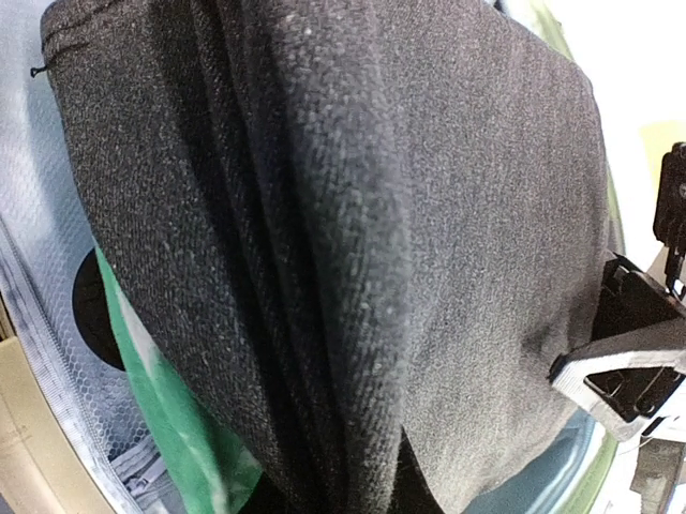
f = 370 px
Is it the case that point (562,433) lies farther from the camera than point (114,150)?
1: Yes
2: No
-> 1
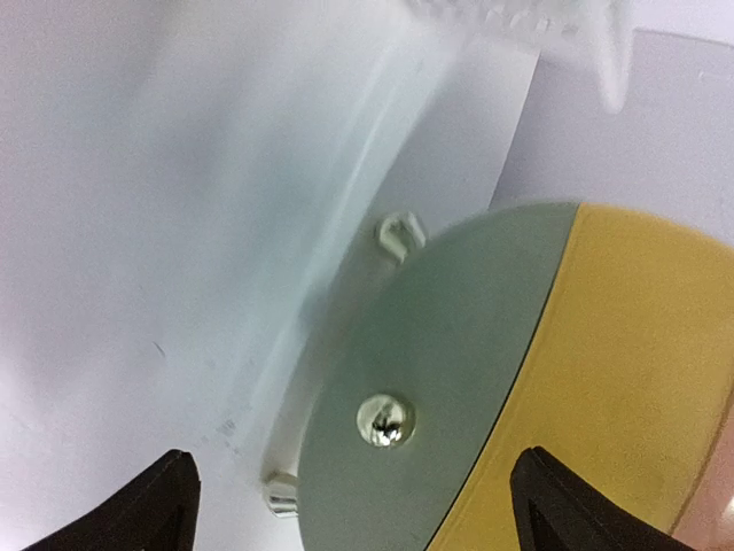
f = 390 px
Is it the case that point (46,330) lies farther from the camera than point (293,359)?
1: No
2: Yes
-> 1
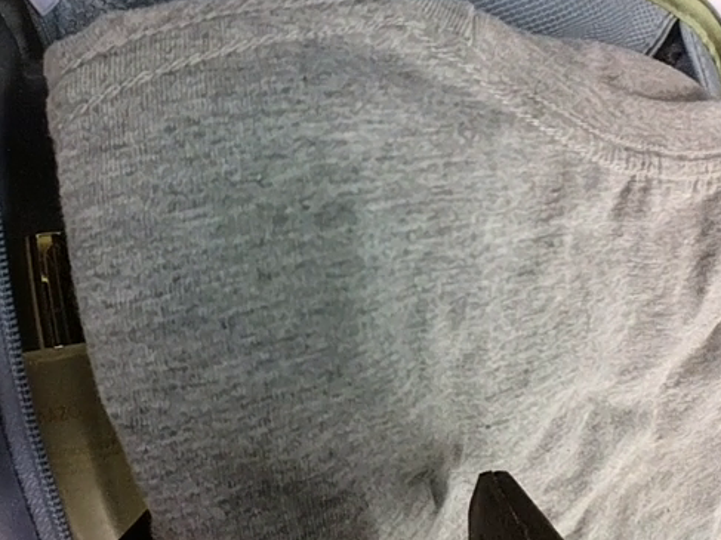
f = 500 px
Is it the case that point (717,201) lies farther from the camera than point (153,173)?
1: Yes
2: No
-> 1
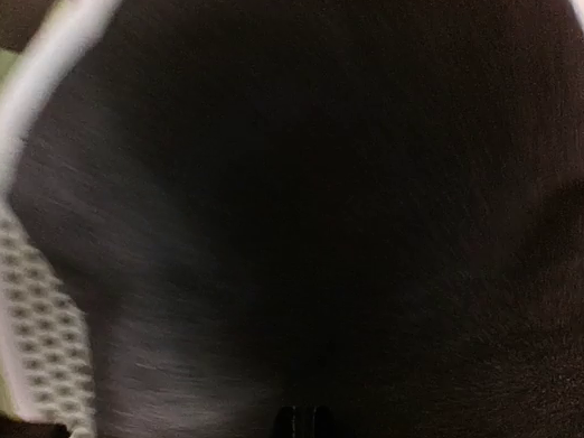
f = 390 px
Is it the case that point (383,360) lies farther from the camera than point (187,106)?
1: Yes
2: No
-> 2
